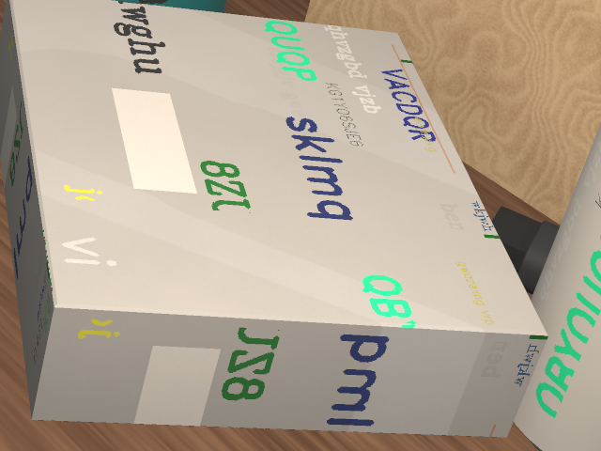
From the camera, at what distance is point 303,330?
46.0 centimetres

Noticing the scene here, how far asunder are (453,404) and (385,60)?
0.495ft

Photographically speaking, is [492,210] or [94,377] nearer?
[94,377]

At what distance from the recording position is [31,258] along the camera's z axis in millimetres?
480

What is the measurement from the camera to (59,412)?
1.508ft

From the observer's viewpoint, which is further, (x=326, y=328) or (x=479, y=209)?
(x=479, y=209)

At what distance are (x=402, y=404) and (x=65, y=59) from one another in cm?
15.7

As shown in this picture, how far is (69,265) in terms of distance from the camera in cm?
45.3

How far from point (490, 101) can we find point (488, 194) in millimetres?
34

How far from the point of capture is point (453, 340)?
0.47 metres

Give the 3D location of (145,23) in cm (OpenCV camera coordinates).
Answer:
(-5.2, -6.8, 57.2)

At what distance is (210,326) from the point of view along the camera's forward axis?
17.82 inches

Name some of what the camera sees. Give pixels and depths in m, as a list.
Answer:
- box (248, 229): 0.487 m

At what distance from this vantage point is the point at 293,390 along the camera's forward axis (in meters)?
0.47

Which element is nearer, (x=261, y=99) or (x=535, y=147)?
(x=261, y=99)

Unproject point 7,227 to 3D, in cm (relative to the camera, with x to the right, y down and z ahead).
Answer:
(-9.2, 0.1, 52.9)

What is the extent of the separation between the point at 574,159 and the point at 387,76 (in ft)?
0.24

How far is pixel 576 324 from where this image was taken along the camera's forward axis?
1.549ft
